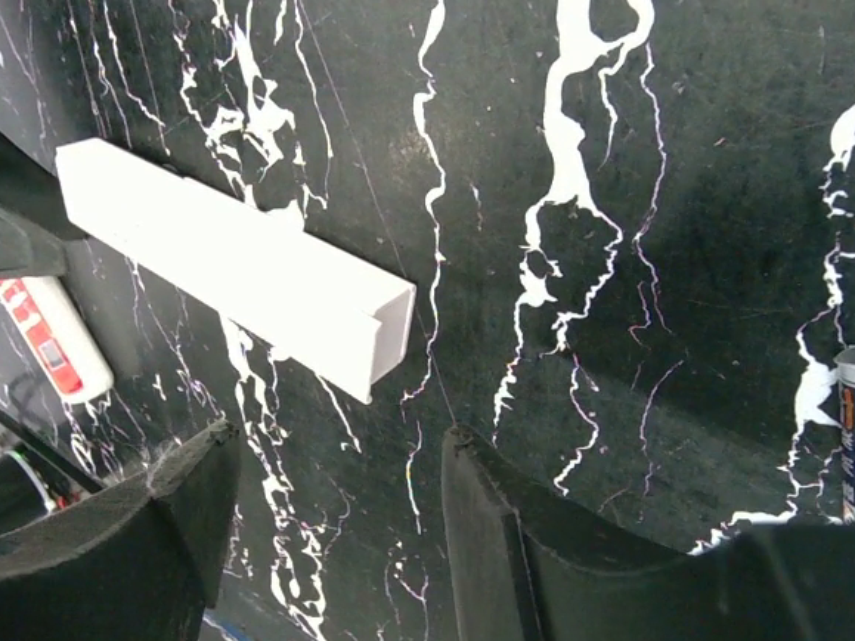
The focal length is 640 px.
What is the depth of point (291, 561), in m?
0.325
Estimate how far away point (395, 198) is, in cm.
18.0
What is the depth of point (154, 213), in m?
0.218
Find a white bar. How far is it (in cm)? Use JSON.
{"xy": [301, 294], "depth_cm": 18.9}
